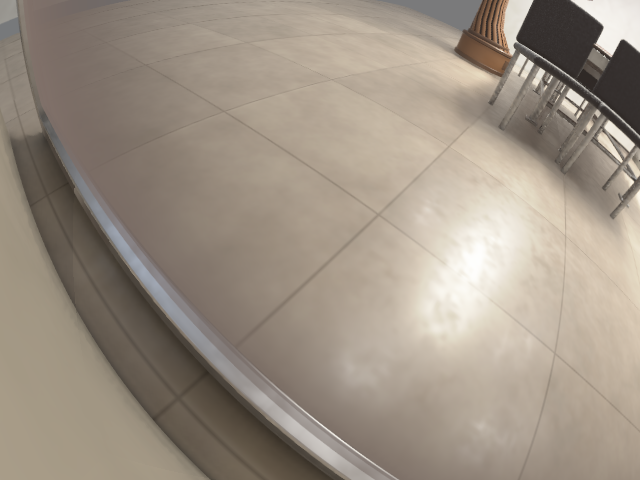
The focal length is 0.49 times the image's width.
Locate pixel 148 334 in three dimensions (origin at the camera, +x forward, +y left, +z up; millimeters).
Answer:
(422, 265, -146)

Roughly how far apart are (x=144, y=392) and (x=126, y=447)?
0.26m

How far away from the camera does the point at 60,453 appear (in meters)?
0.07

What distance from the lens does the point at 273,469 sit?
1.132 feet

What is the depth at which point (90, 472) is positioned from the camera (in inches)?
3.19

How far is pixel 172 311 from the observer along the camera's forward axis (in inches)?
14.53

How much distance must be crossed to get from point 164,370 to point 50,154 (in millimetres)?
674

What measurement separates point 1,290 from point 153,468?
0.16 m

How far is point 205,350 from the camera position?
0.35m

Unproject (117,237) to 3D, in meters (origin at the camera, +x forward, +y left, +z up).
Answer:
(0.414, 0.310, 0.004)

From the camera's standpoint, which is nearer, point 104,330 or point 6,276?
point 6,276

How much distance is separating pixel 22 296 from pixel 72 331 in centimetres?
14.1

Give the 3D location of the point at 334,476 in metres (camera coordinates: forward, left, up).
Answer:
(0.309, -0.018, -0.289)

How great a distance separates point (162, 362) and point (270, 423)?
0.642 ft

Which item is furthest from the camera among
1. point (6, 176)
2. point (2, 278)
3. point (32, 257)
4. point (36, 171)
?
point (36, 171)

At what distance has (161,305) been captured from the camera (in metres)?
0.37

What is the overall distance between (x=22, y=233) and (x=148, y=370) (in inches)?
10.33

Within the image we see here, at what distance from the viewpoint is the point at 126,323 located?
0.42m

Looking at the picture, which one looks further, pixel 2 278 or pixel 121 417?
pixel 121 417

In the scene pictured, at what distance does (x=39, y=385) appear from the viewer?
0.319 ft

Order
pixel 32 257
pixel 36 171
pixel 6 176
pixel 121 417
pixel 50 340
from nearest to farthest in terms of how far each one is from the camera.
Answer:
pixel 50 340 → pixel 121 417 → pixel 32 257 → pixel 6 176 → pixel 36 171

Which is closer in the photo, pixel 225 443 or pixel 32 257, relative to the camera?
pixel 32 257

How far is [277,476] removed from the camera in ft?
1.11
